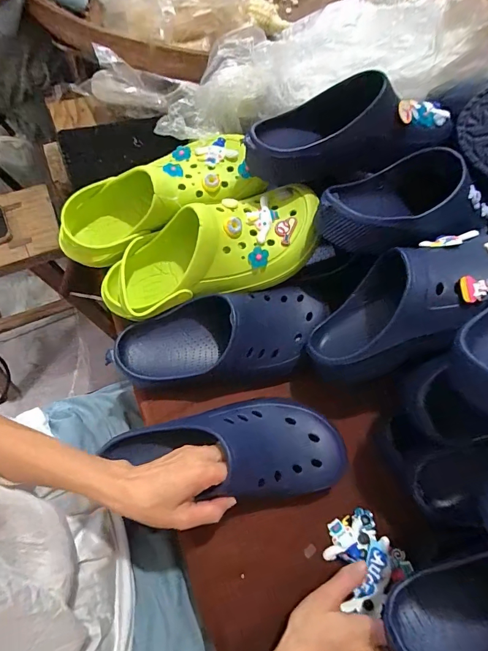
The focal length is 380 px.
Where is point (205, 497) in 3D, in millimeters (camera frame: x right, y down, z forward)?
(-39, 171, 365)

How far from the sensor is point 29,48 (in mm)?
709

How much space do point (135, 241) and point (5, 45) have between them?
1.830 ft

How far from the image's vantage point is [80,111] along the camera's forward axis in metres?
0.664

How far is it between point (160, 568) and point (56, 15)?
0.879m

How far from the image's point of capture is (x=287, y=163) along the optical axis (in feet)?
1.464

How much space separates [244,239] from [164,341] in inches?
6.35

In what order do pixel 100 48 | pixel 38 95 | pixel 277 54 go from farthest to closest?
pixel 38 95
pixel 100 48
pixel 277 54

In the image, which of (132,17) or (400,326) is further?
(132,17)

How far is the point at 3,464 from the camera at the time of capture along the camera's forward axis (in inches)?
13.43

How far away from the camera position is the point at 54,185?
643 millimetres

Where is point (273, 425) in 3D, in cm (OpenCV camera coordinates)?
(3.3, 11.3, 41.9)

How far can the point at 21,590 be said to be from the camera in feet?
0.834

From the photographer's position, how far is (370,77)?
0.432 meters

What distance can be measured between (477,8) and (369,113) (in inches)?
8.00

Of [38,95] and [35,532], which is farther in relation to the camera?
[38,95]

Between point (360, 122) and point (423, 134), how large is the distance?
0.091 meters

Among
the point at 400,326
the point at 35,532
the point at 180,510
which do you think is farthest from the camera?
the point at 400,326

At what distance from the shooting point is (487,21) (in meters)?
0.472

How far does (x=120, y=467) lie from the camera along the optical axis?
0.363 m

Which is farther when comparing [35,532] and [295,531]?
[295,531]

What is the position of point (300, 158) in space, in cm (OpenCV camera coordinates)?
(6.4, -19.1, 44.1)

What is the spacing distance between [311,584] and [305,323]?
29.8 centimetres
